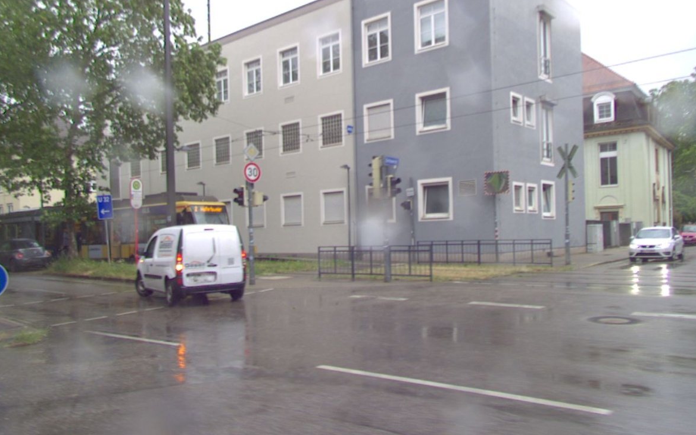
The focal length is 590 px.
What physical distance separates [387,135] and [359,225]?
4.41 meters

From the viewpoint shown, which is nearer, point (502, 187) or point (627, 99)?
point (502, 187)

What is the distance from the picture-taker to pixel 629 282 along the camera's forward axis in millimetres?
14268

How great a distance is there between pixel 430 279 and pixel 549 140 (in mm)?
15588

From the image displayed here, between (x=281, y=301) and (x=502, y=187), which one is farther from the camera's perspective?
(x=502, y=187)

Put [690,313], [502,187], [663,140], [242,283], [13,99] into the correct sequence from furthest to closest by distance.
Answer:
[663,140] > [13,99] > [502,187] > [242,283] > [690,313]

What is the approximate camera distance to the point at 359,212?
29018 mm

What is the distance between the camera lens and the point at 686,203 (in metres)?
66.7

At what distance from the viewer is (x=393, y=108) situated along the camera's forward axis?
27.8 meters

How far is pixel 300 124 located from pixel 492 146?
441 inches

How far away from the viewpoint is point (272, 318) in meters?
10.8

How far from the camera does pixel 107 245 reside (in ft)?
95.7

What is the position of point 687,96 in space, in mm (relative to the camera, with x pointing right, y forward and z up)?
(42569, 75958, 14770)

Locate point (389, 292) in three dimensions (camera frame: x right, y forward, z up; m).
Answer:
(0.97, 14.14, -1.74)

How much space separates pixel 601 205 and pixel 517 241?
2789cm

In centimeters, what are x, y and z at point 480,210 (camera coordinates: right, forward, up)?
(549, 2480, 26)

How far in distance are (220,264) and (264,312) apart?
1.83 m

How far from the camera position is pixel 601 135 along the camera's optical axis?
164 feet

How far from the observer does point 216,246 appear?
1287 centimetres

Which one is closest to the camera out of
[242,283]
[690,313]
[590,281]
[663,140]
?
[690,313]

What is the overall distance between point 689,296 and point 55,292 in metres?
11.4

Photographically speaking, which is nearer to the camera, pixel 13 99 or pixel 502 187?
pixel 502 187

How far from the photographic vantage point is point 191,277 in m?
12.6
